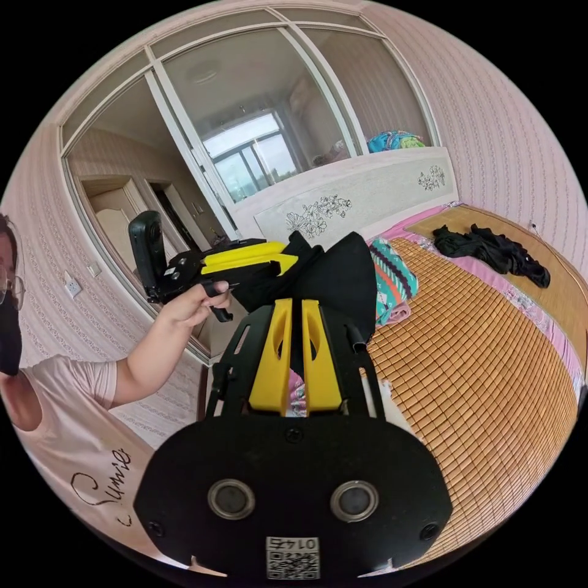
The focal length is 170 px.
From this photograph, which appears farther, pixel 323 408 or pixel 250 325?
pixel 250 325

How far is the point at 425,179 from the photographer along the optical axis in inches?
30.92

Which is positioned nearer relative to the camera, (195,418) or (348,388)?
(348,388)

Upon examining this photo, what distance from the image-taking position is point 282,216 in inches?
31.41

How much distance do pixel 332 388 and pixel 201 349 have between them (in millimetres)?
1810

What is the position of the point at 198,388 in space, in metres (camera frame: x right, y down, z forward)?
(-0.833, 0.767, 1.236)

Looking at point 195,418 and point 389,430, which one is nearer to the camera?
point 389,430

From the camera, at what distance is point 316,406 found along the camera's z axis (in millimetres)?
57

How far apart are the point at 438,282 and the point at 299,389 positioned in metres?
0.676

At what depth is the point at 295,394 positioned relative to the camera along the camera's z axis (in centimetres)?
51.0

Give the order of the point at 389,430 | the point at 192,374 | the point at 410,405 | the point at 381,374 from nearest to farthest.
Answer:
the point at 389,430, the point at 410,405, the point at 381,374, the point at 192,374

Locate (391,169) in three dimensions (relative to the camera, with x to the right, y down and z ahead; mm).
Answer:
(566, -766, 740)

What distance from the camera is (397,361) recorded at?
1.447 ft

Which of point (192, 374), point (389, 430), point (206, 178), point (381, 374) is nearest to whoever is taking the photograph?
point (389, 430)

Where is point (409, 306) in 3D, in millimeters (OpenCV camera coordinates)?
(420, 24, 547)

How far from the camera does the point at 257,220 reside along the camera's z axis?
0.789 metres

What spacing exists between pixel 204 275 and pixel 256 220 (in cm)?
72.6

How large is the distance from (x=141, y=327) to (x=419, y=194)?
2115mm

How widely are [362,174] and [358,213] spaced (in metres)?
0.227

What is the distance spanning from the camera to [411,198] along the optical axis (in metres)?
0.851

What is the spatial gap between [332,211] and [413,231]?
0.527 metres

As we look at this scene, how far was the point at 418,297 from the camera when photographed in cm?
55.4

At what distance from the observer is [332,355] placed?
7.6 cm
